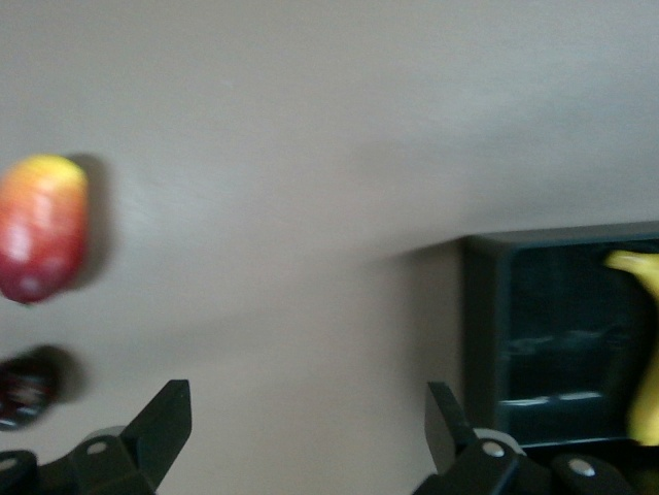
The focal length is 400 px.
Looking at this frame, how far are the fingertips from the banana? In centimetres, please. Leave out the unit.

34.0

